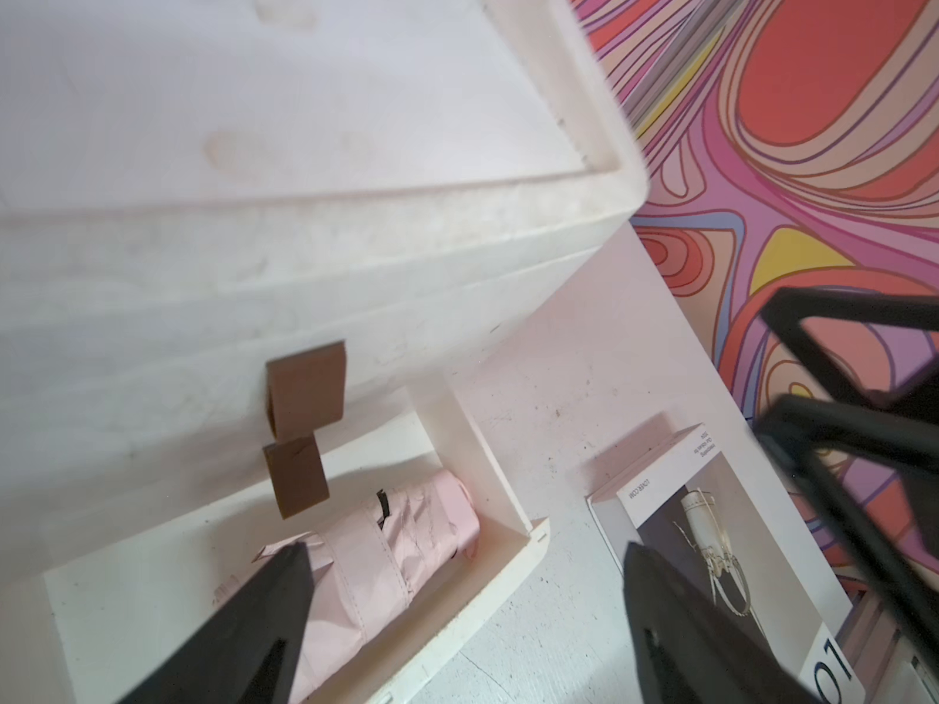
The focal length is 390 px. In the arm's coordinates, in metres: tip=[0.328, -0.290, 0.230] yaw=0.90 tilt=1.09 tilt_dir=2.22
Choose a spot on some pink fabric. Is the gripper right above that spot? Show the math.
Pink fabric: pixel (374, 565)
Where the gripper would land: (340, 593)
Error right in the image ~ 0.019 m
Error up in the image ~ 0.014 m
Image right, in the arm's axes = (cos(yaw), sin(yaw)) = (cos(0.90), sin(0.90)) = (0.622, 0.783)
Image up, in the arm's axes = (-sin(yaw), cos(yaw)) = (-0.783, 0.622)
Move = error right * image right + error up * image up = 0.019 * (0.622, 0.783) + 0.014 * (-0.783, 0.622) = (0.001, 0.024) m
Goal = tip + move = (0.328, -0.290) + (0.001, 0.024) = (0.329, -0.266) m
Length of the move = sqrt(0.001**2 + 0.024**2) = 0.024 m
Lined up (within 0.02 m)? 0.024 >= 0.02, so no
